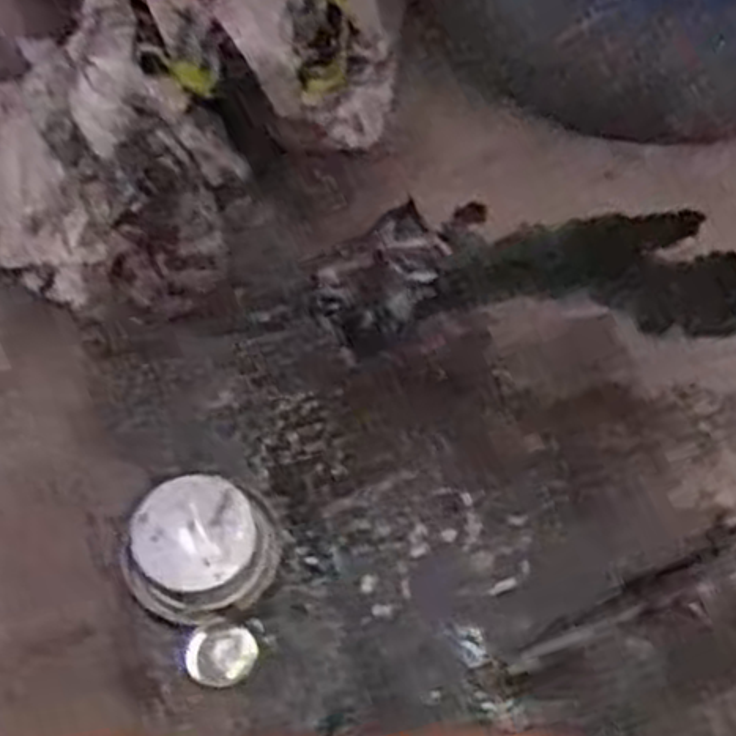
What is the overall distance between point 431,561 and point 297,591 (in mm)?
90

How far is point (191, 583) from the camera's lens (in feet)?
2.538

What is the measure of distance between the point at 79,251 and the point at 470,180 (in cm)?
34.2

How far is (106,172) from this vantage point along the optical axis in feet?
2.705

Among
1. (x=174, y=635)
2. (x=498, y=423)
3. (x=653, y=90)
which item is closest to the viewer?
(x=174, y=635)

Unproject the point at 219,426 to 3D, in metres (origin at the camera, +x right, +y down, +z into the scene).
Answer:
(-0.108, 0.043, 0.881)

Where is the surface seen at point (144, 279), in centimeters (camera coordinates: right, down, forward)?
(-15.9, -6.3, 86.7)

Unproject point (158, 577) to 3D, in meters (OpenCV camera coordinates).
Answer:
(-0.135, 0.135, 0.780)

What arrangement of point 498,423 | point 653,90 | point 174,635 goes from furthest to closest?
point 653,90 → point 498,423 → point 174,635

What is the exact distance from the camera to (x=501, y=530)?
2.641 ft

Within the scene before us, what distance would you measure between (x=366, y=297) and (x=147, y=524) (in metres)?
0.234

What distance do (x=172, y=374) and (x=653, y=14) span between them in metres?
0.432

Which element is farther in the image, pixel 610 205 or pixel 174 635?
pixel 610 205

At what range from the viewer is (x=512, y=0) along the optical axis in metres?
0.842

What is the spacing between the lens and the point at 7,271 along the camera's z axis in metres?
0.889

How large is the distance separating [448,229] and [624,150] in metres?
0.187

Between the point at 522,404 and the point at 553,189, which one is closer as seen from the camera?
the point at 522,404

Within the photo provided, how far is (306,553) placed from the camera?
79.3 cm

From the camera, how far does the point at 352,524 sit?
80.2 cm

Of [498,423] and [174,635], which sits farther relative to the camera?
[498,423]

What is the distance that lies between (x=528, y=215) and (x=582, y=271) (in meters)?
0.140

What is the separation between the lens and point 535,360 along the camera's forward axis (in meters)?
0.875

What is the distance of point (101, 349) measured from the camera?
900 millimetres
